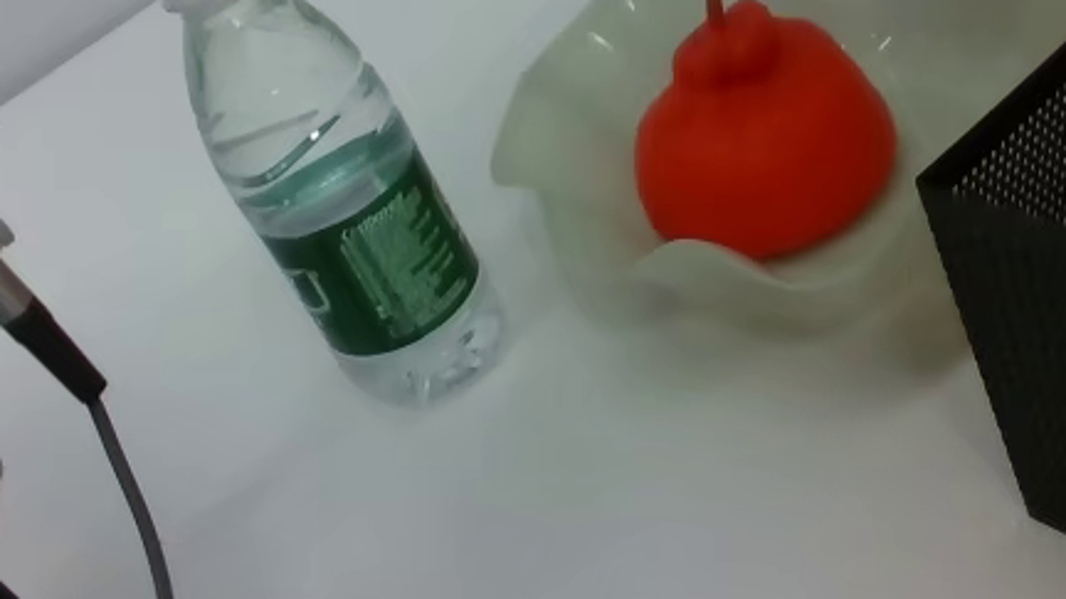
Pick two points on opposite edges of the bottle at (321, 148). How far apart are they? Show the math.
Physical span: about 5.6 cm
Endpoints: (235, 198), (393, 107)
Span in pixels = sqrt((393 - 235)^2 + (198 - 107)^2) = 182 px
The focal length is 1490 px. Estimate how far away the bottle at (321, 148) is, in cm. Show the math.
Depth = focal length * physical span / span in pixels = 1490 * 5.6 / 182 = 45.8 cm
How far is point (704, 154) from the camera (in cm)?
46.7
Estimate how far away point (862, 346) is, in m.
0.439
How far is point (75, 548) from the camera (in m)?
0.518
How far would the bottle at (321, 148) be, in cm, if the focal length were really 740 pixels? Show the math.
Depth = focal length * physical span / span in pixels = 740 * 5.6 / 182 = 22.8 cm
